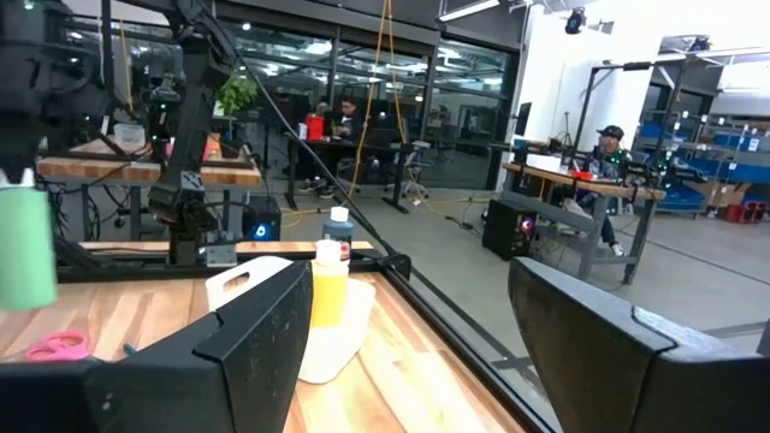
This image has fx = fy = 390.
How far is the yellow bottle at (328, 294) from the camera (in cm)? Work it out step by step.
Real size ≈ 9.7 cm
Edge pixels: (328, 326), (330, 241)
Size in pixels = √((330 - 328)² + (326 - 241)²) = 85 px
Distance = focal length × real size / size in pixels = 390 × 9.7 / 85 = 44.5 cm
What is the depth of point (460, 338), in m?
0.576
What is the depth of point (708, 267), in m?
4.136
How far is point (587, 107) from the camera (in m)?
4.666
